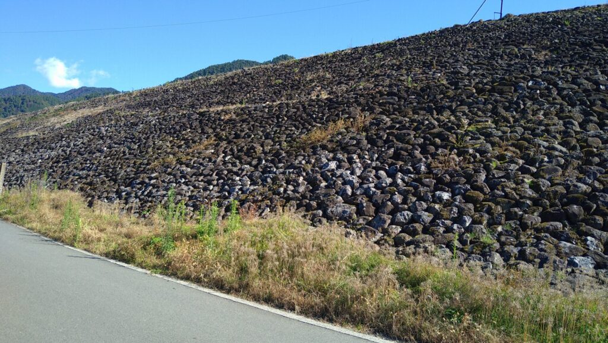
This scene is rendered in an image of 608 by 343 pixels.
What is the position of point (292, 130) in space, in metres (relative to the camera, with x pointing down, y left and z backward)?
(-1.61, 0.46, -15.81)

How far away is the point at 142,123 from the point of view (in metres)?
24.0

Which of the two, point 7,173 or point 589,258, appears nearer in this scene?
point 589,258

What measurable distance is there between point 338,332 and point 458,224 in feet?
13.5

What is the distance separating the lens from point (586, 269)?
5.91 metres

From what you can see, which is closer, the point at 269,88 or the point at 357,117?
the point at 357,117

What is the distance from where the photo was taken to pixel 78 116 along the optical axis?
34438 mm

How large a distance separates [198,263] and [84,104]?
4055 centimetres

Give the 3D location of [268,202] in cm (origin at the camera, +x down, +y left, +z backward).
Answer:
(82, 96, -1070)

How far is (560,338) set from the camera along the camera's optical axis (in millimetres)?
3932

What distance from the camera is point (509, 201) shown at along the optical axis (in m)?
7.93

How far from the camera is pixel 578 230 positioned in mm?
6910

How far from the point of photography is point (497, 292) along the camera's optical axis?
4.70 meters

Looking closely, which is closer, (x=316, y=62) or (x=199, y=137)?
(x=199, y=137)

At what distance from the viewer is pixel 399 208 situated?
8609mm

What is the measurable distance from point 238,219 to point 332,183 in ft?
9.92

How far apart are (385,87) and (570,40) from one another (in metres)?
8.39

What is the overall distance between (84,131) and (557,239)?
2807 cm

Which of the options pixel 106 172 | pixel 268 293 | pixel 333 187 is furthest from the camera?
pixel 106 172

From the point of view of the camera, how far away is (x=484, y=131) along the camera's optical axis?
11195mm

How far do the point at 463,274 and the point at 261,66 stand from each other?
99.6ft

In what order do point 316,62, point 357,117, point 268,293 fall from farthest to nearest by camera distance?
point 316,62, point 357,117, point 268,293

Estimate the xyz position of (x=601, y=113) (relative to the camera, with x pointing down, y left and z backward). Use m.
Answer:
(-1.57, -8.08, -10.92)
